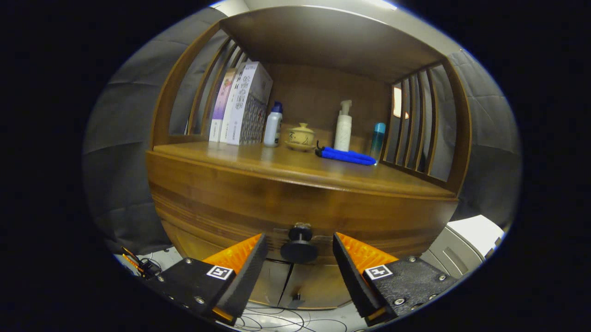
Measured from the camera, the blue cap located at <278, 107> is 359 mm away.
The distance from the camera to the countertop stand boxes located at <239, 106> is 292 mm.
The distance from the camera to the teal bottle located at <377, 138> is 396 mm.
